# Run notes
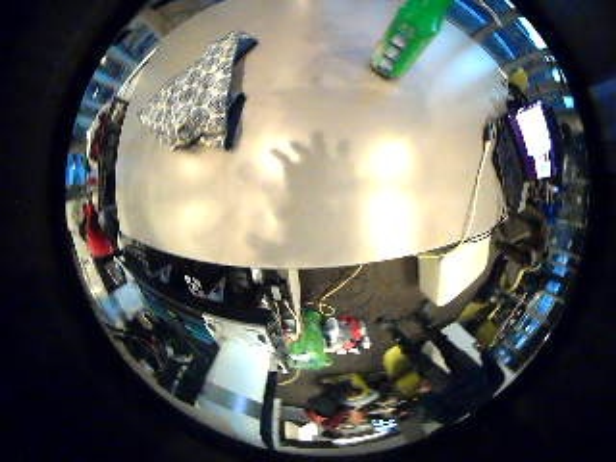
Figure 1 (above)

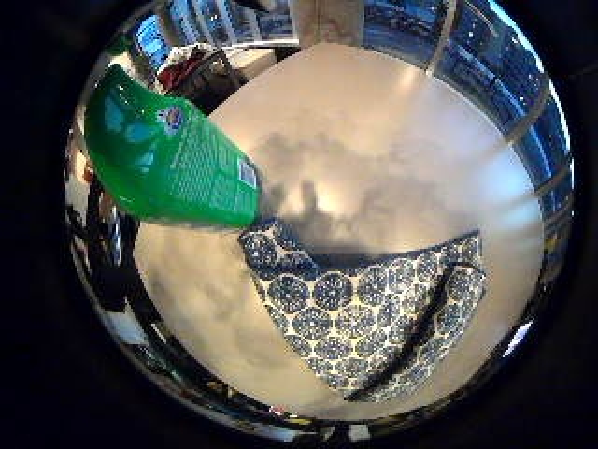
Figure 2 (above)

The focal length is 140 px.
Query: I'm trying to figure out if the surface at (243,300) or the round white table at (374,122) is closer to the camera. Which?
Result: The surface at (243,300)
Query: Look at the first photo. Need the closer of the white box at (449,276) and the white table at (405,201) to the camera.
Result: The white table
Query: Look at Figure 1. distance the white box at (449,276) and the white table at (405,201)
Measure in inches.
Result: About 39.1 inches
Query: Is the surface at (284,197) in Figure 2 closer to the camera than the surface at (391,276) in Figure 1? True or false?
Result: True
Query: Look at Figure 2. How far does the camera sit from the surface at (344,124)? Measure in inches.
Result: About 8.5 inches
